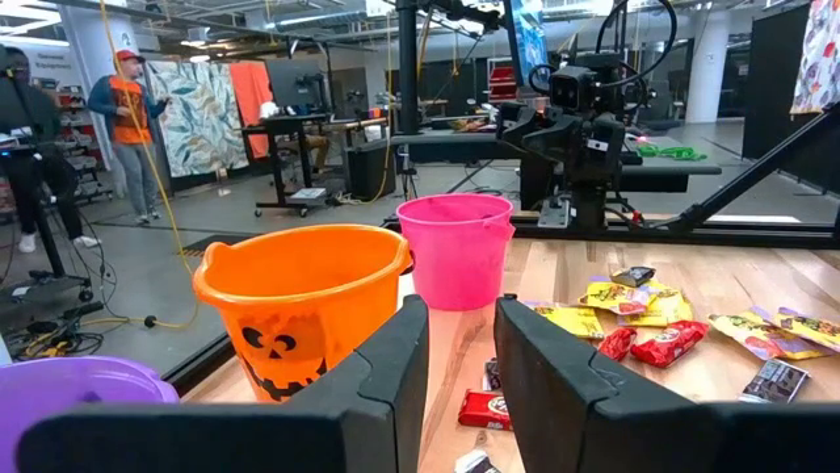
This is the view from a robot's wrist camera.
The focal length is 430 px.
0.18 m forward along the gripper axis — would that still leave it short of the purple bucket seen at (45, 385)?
Nope.

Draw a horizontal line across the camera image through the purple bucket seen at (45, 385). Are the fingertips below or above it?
Above.

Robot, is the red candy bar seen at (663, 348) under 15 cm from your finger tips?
Nope.

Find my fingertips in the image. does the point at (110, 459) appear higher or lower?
Lower.

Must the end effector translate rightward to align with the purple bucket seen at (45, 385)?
Nope.

